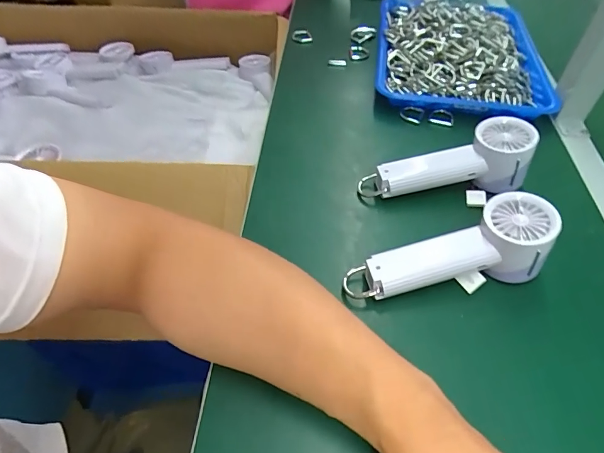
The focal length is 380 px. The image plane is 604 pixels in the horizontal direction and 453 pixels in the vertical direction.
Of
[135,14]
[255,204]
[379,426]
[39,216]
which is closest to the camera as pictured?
[379,426]

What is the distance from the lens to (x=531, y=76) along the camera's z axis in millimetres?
556

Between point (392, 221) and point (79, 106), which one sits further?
point (79, 106)

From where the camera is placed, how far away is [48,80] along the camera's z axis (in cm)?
76.2

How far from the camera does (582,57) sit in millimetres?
439

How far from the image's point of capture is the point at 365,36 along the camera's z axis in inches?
25.14

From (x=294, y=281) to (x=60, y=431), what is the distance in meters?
0.34

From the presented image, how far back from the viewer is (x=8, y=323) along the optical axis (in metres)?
0.26

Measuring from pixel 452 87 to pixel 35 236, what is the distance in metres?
0.49

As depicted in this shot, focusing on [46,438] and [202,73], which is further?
[202,73]

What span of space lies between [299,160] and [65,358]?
362 millimetres

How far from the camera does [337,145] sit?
0.48m

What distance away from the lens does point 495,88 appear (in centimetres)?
50.5

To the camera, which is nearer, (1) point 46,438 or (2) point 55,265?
(2) point 55,265

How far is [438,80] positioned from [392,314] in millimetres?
361

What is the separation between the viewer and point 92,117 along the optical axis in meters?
0.69

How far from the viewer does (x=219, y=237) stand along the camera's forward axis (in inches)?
12.56

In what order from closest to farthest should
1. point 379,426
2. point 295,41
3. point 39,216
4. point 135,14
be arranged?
point 379,426
point 39,216
point 295,41
point 135,14

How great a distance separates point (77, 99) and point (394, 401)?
2.475ft

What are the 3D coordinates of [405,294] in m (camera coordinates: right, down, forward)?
(0.095, 0.062, 0.343)

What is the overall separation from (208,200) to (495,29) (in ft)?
1.71

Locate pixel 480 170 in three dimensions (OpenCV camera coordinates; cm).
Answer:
(19.7, -6.2, 40.2)

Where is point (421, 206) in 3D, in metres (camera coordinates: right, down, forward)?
(0.135, -0.023, 0.419)
